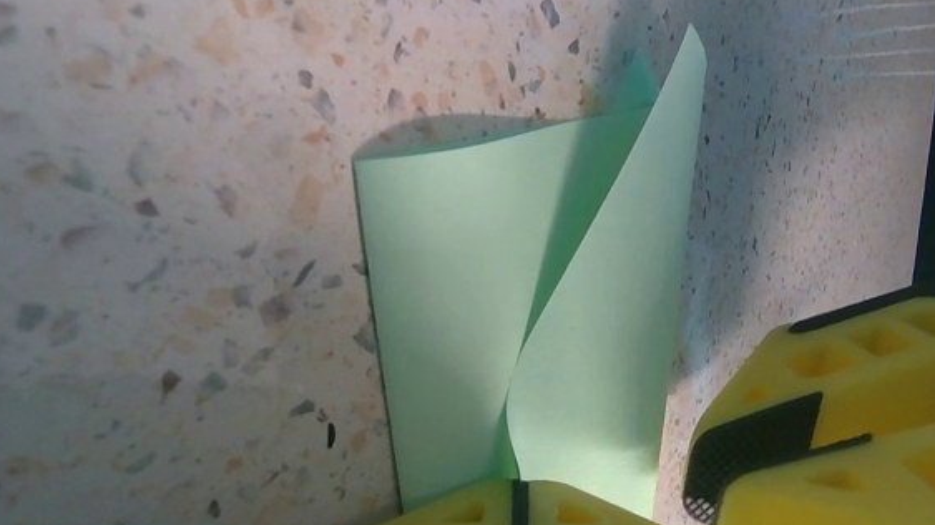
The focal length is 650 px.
* **jaw alignment to the paper plane near (x=538, y=328):** right by 0.2 centimeters / up by 2.0 centimeters
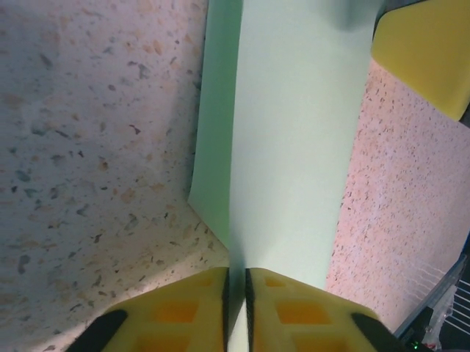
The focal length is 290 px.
* **jaw alignment to the paper near (x=294, y=132):** right by 2.2 centimeters / up by 3.6 centimeters
